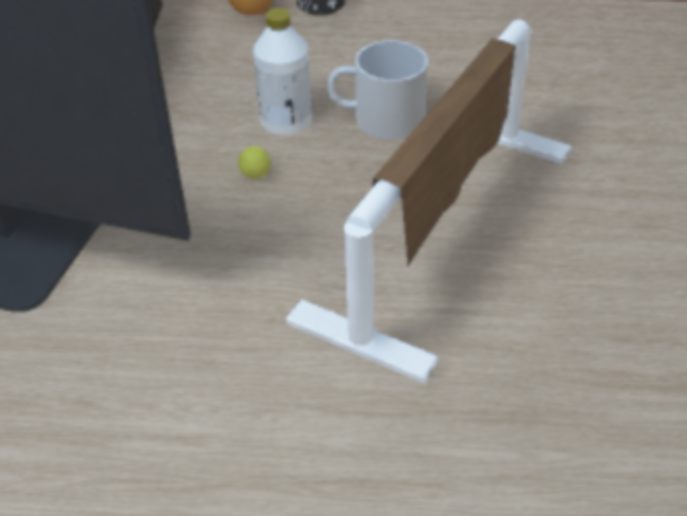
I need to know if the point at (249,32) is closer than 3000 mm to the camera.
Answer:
yes
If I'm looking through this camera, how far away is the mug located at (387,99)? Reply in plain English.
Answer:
The z-distance from the camera to the mug located at (387,99) is 1156 mm.
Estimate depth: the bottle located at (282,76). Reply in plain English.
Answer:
The range from the camera to the bottle located at (282,76) is 1149 mm.
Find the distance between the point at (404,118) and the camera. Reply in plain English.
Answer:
The point at (404,118) sits 1179 mm from the camera.
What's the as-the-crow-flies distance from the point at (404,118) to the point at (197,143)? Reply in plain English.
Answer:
A straight line from the point at (404,118) to the point at (197,143) would be 265 mm long.
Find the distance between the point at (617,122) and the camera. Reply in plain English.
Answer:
The camera is separated from the point at (617,122) by 1218 mm.
